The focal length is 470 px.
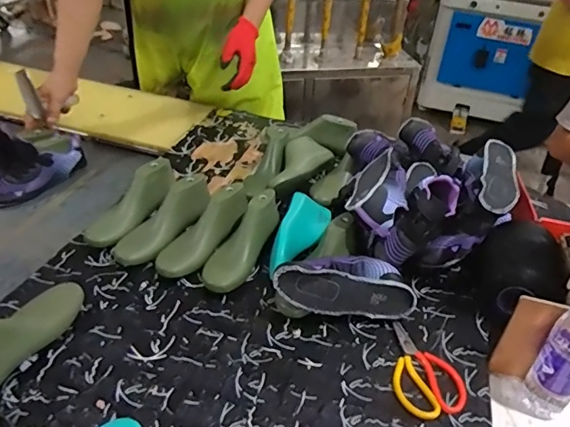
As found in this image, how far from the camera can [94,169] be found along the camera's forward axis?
1.17 m

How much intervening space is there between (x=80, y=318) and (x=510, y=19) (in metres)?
2.56

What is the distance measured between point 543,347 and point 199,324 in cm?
51.9

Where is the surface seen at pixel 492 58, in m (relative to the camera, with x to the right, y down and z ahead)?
(1.184, -0.885, 2.604)

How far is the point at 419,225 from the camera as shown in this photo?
84.6 centimetres

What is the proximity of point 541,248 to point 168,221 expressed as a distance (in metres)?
0.66

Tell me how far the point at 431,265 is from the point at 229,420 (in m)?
0.44

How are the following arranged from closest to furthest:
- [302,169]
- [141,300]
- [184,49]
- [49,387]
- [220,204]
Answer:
[49,387] < [141,300] < [220,204] < [302,169] < [184,49]

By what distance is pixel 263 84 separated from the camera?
4.465ft

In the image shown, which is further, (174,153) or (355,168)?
(174,153)

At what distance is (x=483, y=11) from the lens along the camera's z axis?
8.090ft

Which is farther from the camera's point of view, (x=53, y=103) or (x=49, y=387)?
(x=53, y=103)

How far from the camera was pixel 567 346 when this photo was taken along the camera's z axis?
63.1 centimetres

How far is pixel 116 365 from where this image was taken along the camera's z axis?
2.334ft

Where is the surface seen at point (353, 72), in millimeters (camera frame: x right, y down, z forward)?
(295, -603, 1984)

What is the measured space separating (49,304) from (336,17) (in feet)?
5.34

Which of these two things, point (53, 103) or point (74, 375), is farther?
point (53, 103)

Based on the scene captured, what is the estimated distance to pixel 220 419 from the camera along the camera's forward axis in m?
0.65

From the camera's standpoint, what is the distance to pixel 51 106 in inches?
44.64

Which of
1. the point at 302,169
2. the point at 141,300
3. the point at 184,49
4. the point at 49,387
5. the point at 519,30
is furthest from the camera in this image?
the point at 519,30

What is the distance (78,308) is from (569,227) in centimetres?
87.3

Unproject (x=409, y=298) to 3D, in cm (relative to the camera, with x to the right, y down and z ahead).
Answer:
(20.3, 13.7, 76.1)

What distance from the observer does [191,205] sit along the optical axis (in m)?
0.92
